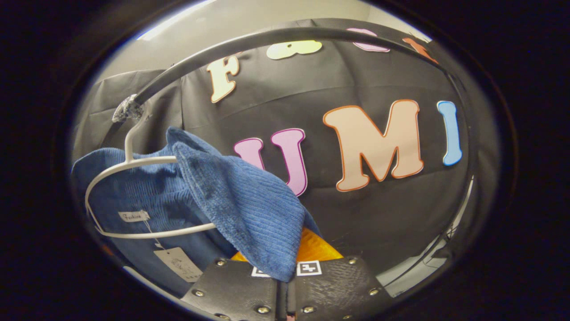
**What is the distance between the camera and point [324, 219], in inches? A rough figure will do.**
20 in

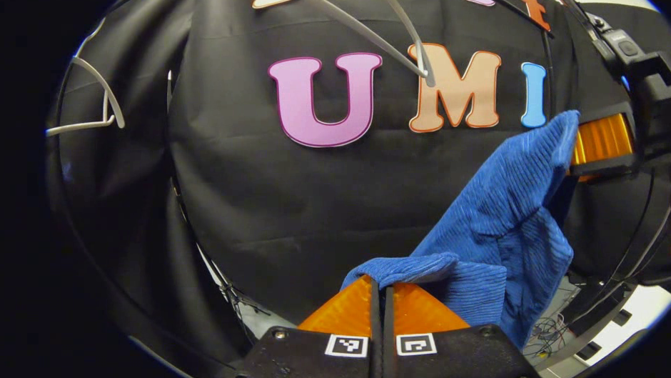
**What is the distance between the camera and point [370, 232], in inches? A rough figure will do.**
26 in

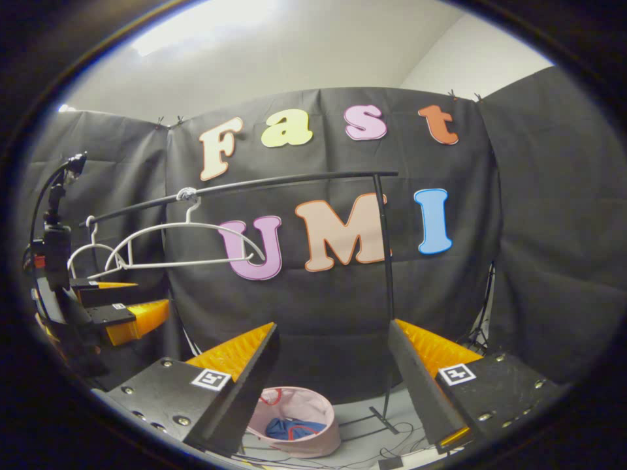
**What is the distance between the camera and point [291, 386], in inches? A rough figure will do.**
34 in

